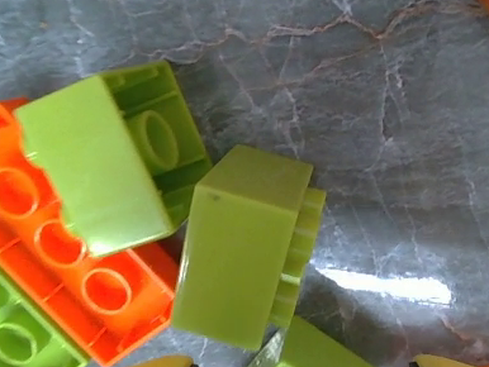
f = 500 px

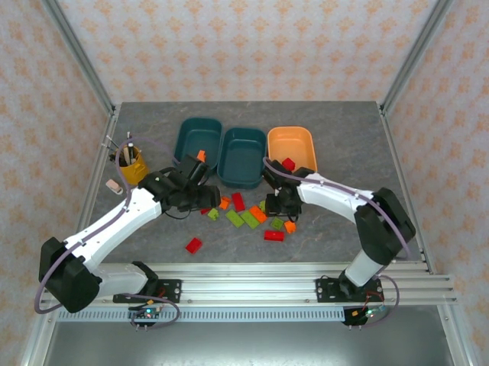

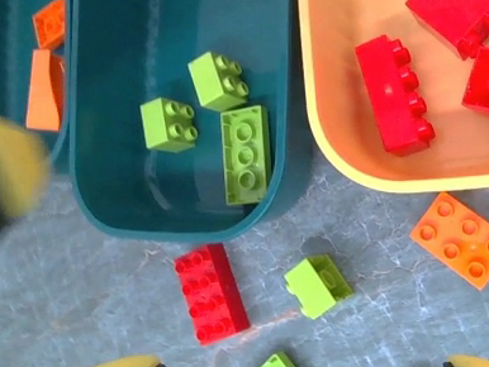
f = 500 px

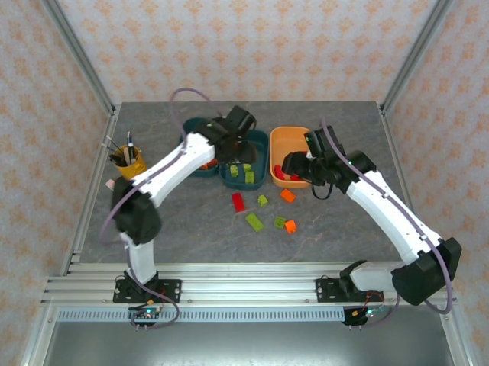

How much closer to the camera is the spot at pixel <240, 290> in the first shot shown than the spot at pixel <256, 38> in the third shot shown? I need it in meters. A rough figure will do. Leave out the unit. 0.25
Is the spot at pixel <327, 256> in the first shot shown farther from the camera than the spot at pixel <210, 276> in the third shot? No.
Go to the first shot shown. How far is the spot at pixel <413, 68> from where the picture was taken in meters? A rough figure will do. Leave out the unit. 0.10
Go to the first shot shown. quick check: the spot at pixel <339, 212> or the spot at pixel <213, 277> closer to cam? spot at pixel <213, 277>
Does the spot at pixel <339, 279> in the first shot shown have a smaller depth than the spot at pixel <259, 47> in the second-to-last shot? Yes.
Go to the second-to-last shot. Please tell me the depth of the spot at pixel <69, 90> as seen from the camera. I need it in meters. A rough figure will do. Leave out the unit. 0.35
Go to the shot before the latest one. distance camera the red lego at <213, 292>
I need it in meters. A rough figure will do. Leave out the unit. 0.34
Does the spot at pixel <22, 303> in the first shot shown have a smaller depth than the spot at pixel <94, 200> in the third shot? Yes.
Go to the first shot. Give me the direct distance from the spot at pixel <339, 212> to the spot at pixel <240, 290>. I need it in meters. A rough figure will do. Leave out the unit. 0.04
